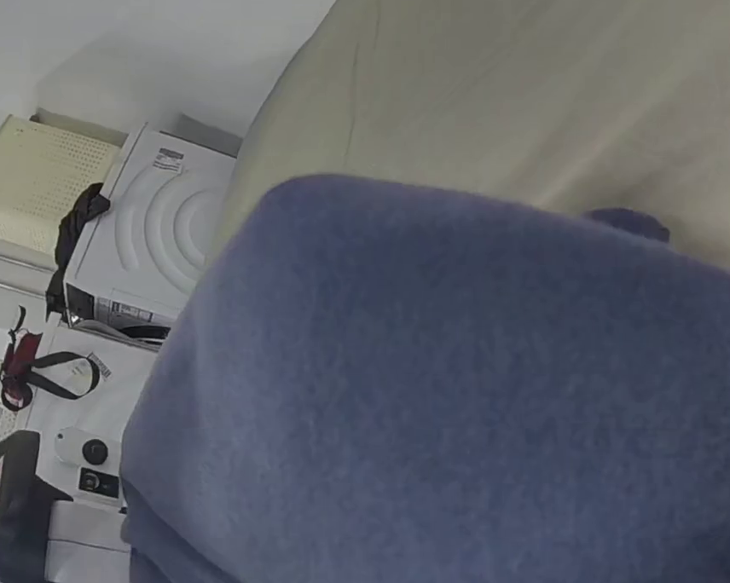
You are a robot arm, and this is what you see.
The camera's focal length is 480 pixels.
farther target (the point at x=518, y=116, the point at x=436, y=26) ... point at x=436, y=26
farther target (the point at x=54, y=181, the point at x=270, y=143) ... point at x=54, y=181
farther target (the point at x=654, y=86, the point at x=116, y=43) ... point at x=116, y=43
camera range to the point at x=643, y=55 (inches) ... 4.0
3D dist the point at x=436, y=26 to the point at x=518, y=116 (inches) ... 5.2
